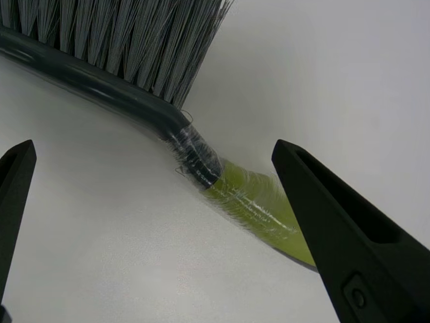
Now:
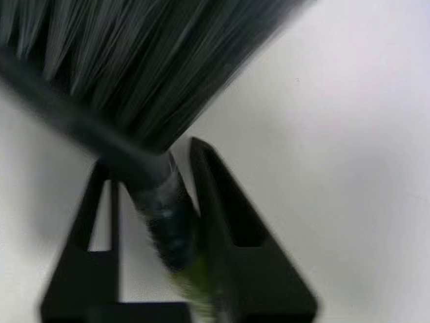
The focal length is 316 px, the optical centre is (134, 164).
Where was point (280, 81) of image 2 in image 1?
[238, 54]
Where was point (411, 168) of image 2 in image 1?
[347, 94]
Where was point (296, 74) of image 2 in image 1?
[249, 46]
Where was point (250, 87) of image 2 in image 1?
[218, 63]
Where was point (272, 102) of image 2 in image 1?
[236, 70]
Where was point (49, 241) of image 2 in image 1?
[102, 202]
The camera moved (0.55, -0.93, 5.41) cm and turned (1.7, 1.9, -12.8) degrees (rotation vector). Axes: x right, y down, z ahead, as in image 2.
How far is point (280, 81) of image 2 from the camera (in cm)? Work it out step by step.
In image 1: (238, 54)
Lens distortion: small
Corrected for the turn = (238, 54) rotated by (-1.7, -1.9, 12.8) degrees = (246, 90)
Shift in x = 246 - 280 = -34 px
Pixels from centre = 246 - 134 = 112 px
Depth = (focal length * move right - pixels from centre * move ahead) / shift = (316 * 0.55 - 112 * 5.41) / (-34) = (173.8 - 605.92) / (-34) = -432.12 / (-34) = 12.7 cm
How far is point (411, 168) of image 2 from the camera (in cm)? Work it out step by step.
In image 1: (347, 94)
Lens distortion: small
Corrected for the turn = (347, 94) rotated by (-1.7, -1.9, 12.8) degrees = (340, 152)
Shift in x = 340 - 411 = -71 px
Pixels from centre = 340 - 134 = 206 px
Depth = (focal length * move right - pixels from centre * move ahead) / shift = (316 * 0.55 - 206 * 5.41) / (-71) = (173.8 - 1114.46) / (-71) = -940.66 / (-71) = 13.2 cm
